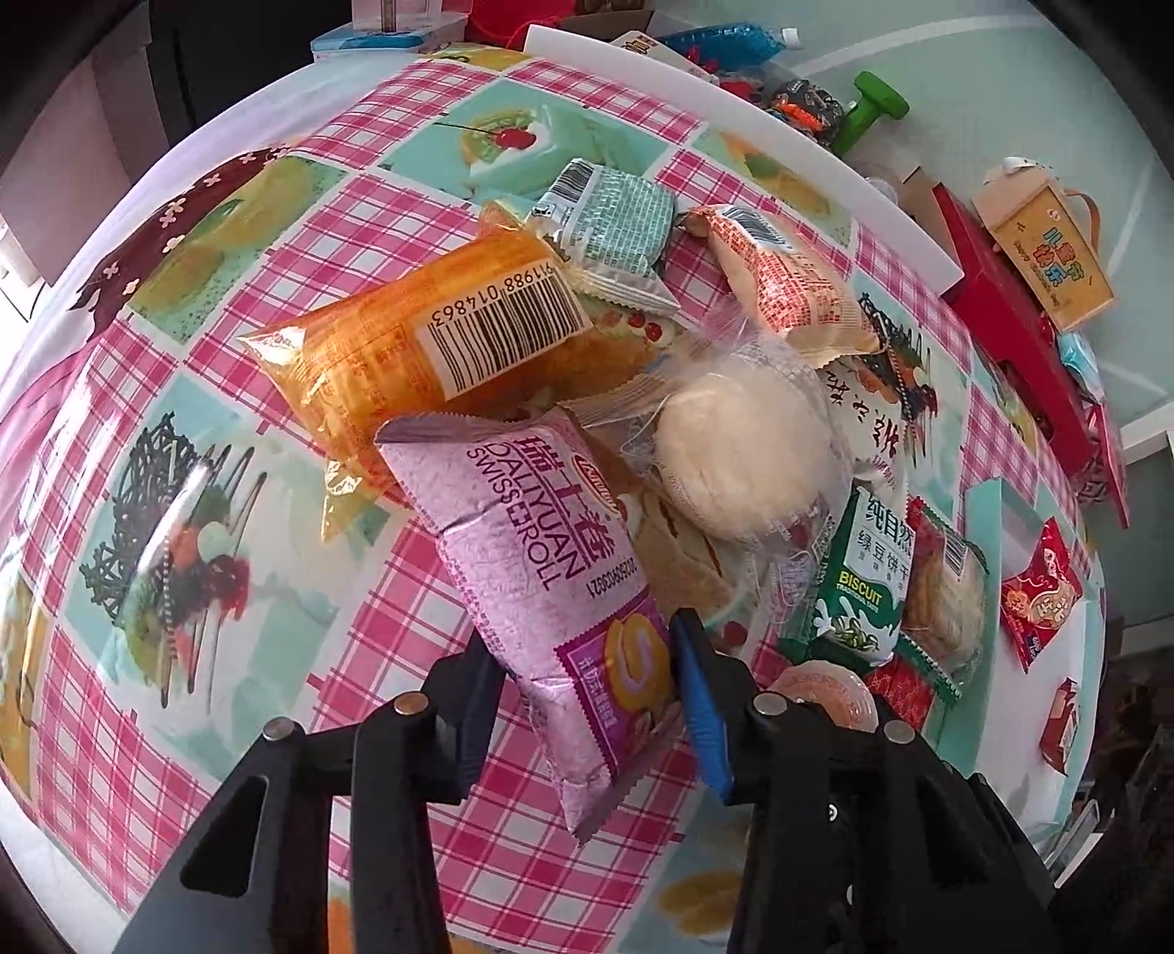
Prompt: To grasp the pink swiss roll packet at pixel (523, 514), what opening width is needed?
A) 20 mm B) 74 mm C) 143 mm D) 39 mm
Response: D)

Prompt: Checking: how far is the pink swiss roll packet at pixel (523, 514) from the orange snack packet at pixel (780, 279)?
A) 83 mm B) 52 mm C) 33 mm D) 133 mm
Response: D)

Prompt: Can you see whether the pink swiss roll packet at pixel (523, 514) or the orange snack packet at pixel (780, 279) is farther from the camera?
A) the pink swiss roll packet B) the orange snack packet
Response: B)

